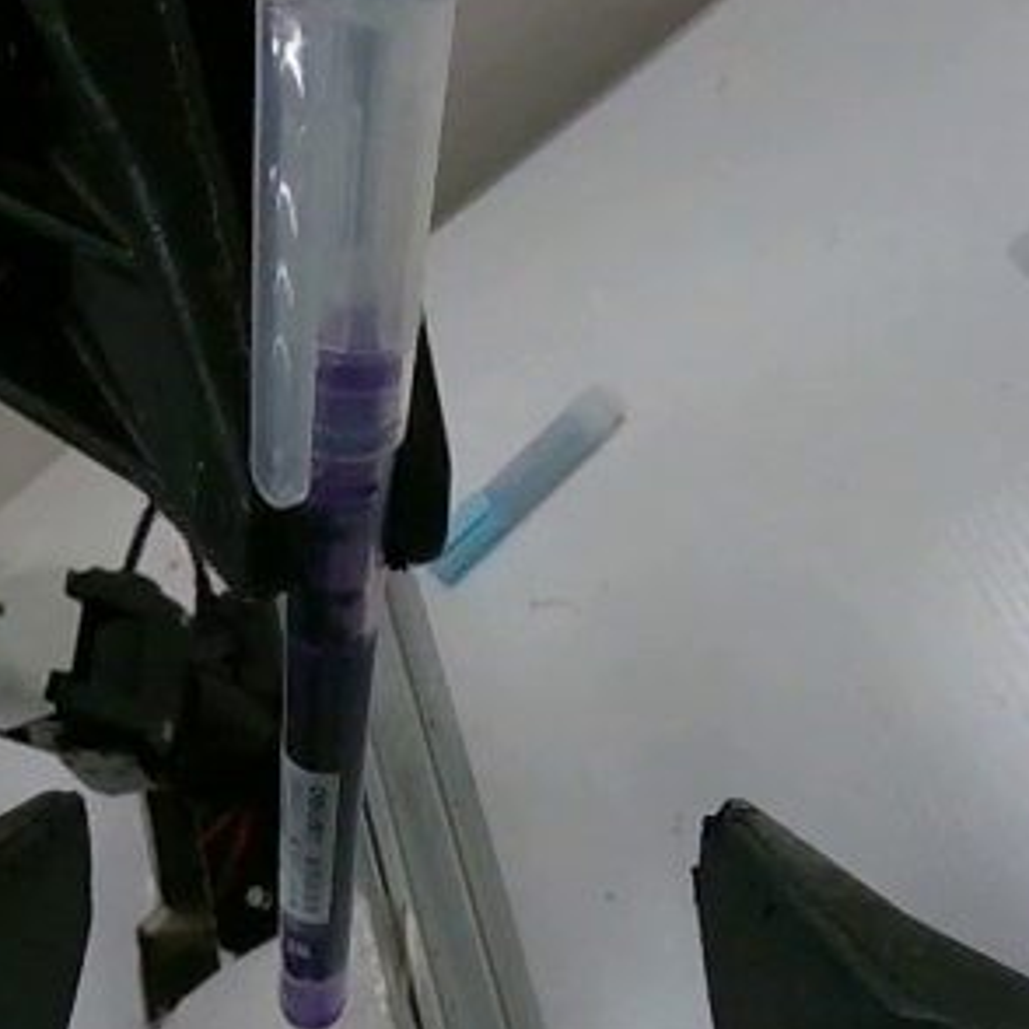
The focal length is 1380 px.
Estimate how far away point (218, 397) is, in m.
0.138
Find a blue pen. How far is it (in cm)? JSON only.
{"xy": [309, 292], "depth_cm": 12.0}
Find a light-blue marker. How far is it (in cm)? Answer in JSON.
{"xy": [589, 421], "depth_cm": 64.9}
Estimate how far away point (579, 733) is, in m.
0.593
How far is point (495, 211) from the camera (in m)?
0.749
